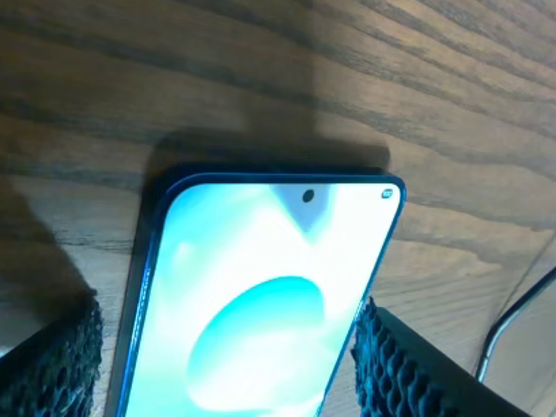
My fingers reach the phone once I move 10 mm right, 11 mm up and 15 mm forward.
